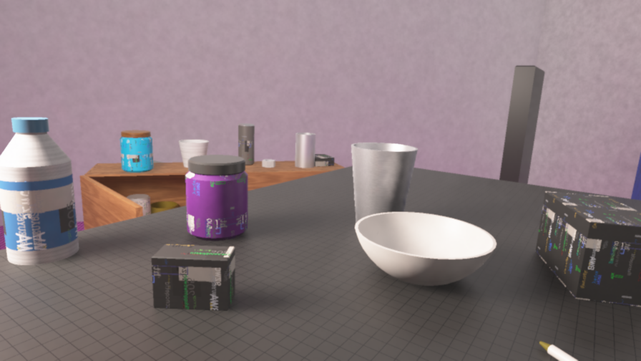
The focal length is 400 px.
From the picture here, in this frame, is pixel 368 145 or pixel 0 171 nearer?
pixel 0 171

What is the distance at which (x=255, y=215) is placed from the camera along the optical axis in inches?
23.59

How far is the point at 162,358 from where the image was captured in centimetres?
27.5

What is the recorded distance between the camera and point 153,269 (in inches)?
12.94

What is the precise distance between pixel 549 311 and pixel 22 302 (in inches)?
17.83

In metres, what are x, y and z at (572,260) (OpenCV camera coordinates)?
(0.248, 0.078, 0.396)

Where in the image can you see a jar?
(217, 197)

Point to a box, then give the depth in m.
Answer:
[194,277], 0.330 m

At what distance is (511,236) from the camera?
55.6 centimetres

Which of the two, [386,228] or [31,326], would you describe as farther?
[386,228]

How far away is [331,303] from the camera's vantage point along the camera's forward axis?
1.170 feet

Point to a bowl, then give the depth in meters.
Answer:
(424, 243), 0.472 meters

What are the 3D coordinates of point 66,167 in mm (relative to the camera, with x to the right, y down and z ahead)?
(-263, -14, 417)

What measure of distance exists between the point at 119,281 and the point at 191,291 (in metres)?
0.095

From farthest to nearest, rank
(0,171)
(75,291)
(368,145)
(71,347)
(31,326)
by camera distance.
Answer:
(368,145), (0,171), (75,291), (31,326), (71,347)

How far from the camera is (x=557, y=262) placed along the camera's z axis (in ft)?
1.415

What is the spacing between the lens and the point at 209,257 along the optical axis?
12.99 inches

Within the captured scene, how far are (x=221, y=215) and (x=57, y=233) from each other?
16.6cm

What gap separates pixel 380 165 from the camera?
1.690 ft

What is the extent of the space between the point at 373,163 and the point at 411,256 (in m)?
0.185
